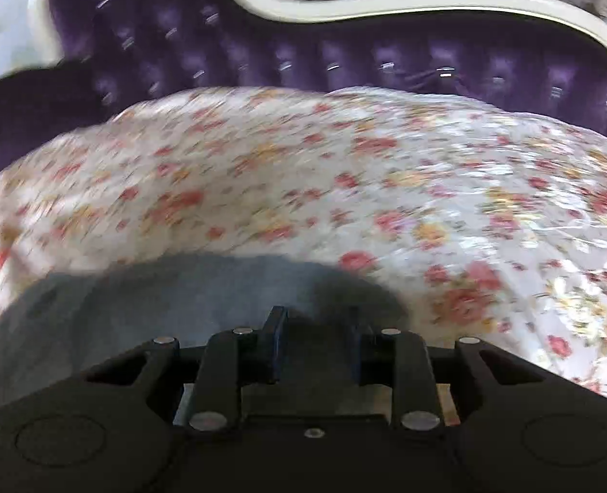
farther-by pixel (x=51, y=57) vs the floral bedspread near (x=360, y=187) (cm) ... 26.1
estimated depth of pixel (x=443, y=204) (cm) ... 26.4
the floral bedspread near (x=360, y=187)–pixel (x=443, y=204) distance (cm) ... 6.9
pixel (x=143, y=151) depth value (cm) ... 40.9
